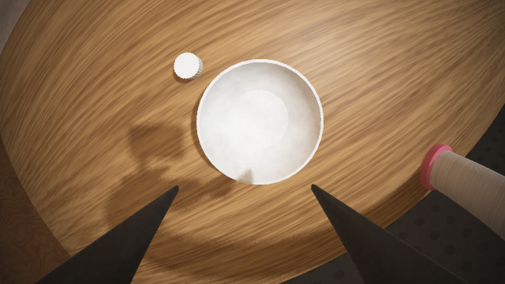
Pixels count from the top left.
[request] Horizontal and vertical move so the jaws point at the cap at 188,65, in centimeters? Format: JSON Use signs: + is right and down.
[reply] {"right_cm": -6.2, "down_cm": -9.5}
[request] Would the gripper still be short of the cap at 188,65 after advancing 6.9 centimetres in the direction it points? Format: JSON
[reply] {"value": true}
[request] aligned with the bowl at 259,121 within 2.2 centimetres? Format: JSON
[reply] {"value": false}
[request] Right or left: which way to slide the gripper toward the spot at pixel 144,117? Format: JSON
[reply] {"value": "left"}
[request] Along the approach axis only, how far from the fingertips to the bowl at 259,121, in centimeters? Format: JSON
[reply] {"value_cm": 12.0}
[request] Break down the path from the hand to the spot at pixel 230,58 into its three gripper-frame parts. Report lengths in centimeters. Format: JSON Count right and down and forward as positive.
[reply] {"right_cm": -1.7, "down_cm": -10.4, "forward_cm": 12.3}
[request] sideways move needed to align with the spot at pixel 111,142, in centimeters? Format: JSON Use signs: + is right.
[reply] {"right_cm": -19.4}
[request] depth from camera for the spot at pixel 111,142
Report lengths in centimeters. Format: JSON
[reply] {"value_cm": 24.7}
